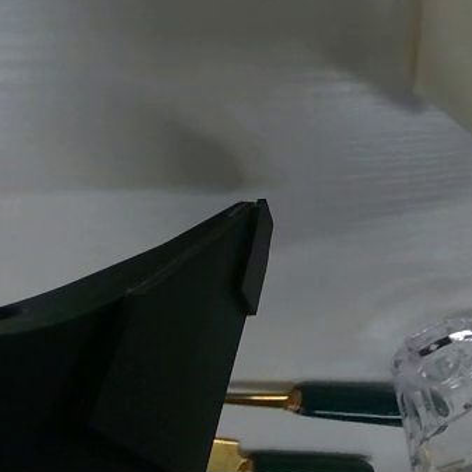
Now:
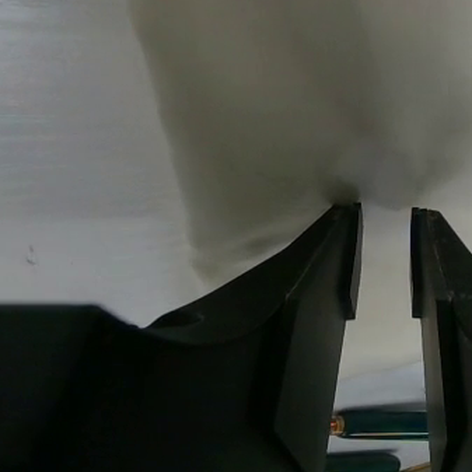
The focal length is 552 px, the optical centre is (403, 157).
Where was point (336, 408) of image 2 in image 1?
[290, 380]
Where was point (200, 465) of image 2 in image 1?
on the gripper
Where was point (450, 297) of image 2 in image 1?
on the gripper
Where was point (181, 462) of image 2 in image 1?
on the gripper
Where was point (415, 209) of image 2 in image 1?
on the gripper
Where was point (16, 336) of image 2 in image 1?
on the gripper
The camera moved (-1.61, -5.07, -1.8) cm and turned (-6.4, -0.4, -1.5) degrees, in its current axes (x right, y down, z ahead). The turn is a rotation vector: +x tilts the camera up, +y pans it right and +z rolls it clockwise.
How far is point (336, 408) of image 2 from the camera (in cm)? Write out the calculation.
In image 1: (290, 380)
Lens distortion: small
Corrected for the turn = (290, 380) rotated by (6.4, 0.4, 1.5) degrees = (293, 308)
Disparity in y = 308 - 408 = -100 px
Pixels from centre = 308 - 157 = 151 px
Depth = (focal length · move down - pixels from centre · move ahead) / disparity = (552 · (-5.07) - 151 · (-1.8)) / (-100) = (-2798.64 - (-271.8)) / (-100) = -2526.84 / (-100) = 25.3 cm
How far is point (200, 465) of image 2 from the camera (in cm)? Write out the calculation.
In image 1: it moves with the camera, so can't triangulate
Depth by eye ≈ 5.7 cm
